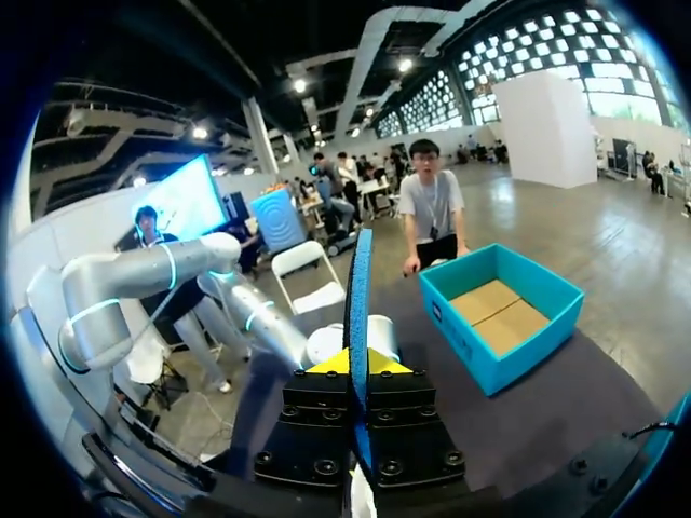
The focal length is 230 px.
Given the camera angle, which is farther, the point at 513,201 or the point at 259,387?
the point at 513,201

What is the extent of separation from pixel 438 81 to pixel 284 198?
6199mm

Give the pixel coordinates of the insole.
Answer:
(360, 292)

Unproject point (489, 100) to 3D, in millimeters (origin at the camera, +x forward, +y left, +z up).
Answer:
(4329, -3595, 4584)

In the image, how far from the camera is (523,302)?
55.0cm

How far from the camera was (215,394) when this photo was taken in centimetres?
151.0

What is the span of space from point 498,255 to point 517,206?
3541 millimetres

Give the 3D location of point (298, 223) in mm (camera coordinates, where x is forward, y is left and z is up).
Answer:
(3083, 873, 581)

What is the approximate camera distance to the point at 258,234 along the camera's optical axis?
370.3 cm

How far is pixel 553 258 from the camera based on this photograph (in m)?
1.766

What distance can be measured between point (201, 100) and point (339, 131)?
4.170 meters

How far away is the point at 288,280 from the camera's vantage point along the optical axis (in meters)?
3.250

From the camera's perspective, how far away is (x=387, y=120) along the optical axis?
6.057 m

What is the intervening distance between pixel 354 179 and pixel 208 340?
3.690m

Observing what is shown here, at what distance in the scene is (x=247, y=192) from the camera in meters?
5.080

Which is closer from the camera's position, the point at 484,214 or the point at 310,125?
the point at 484,214

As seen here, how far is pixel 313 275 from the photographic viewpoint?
3.093m

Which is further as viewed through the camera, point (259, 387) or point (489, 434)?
point (259, 387)
